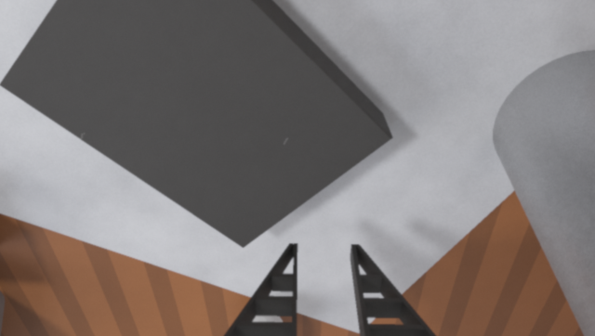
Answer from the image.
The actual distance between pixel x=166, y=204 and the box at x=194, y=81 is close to 9 cm.
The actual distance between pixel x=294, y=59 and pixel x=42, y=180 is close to 14 cm.
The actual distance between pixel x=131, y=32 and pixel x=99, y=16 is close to 1 cm.
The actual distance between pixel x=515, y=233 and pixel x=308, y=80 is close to 16 cm.
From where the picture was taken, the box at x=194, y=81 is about 15 cm away.
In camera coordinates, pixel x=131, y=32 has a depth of 14 cm.
